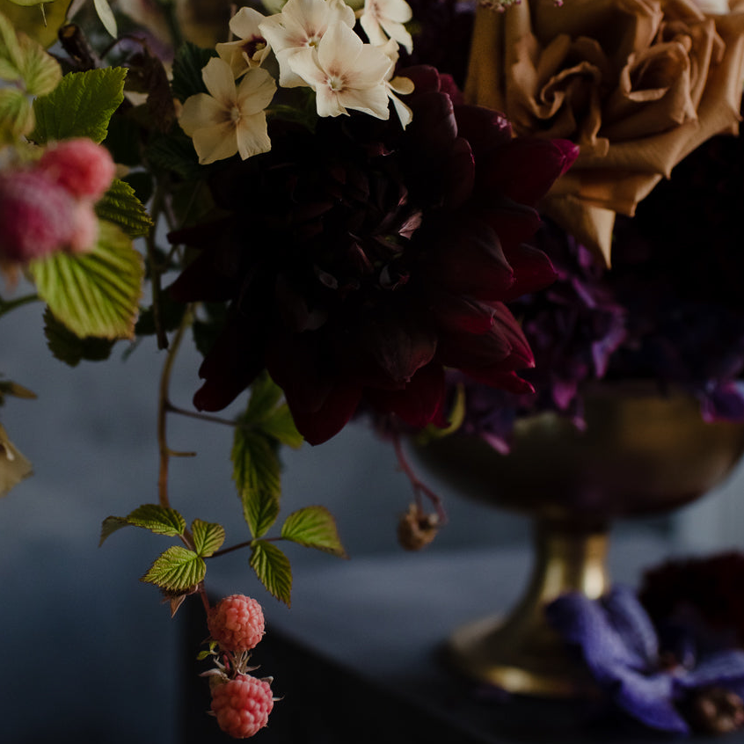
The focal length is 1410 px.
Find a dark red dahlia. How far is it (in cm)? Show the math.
Pixel: (373, 259)
Opposite edges: (201, 366), (570, 147)
Size in the image = √((570 − 201)² + (366 − 147)²) = 429 px
True size ≈ 12.0 cm
Distance = focal length × true size / size in the image = 1410 × 12.0 / 429 = 39.4 cm
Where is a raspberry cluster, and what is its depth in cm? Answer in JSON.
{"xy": [14, 214], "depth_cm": 27.7}
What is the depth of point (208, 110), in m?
0.40
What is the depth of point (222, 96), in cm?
40.2
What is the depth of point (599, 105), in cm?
46.9
